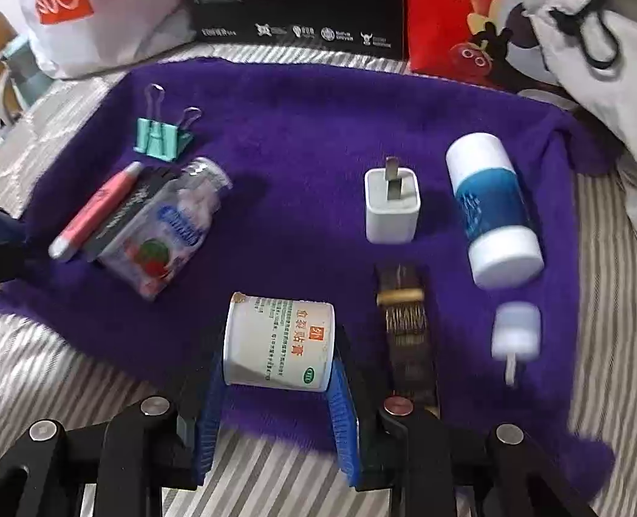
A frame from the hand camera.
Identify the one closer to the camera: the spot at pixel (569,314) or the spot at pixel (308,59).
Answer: The spot at pixel (569,314), it seems.
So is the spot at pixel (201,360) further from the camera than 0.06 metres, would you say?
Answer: yes
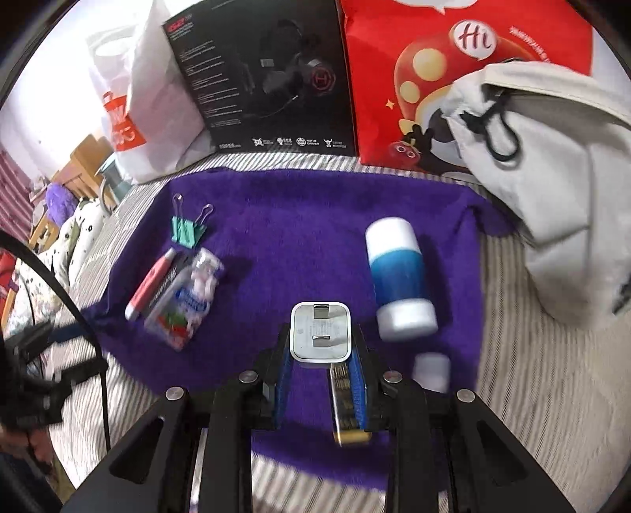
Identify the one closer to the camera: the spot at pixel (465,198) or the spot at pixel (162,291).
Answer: The spot at pixel (465,198), it seems.
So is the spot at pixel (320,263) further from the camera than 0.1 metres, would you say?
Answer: yes
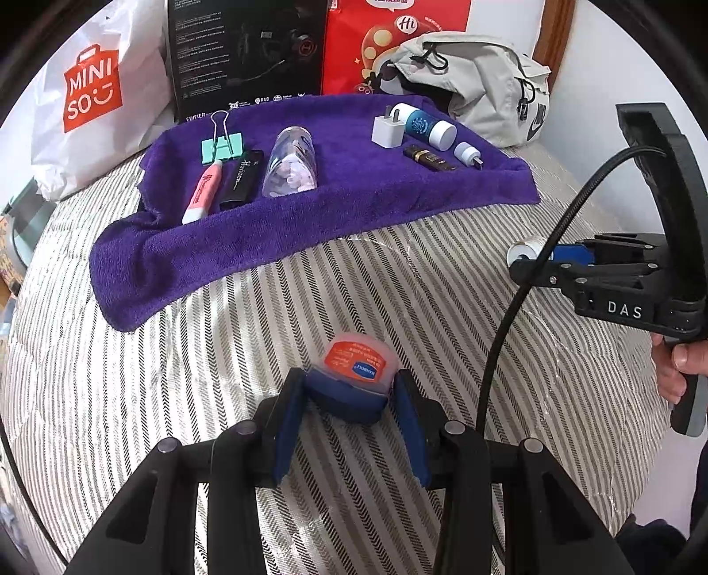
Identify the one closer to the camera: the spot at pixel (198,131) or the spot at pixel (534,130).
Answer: The spot at pixel (198,131), it seems.
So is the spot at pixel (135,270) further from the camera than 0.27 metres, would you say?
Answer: no
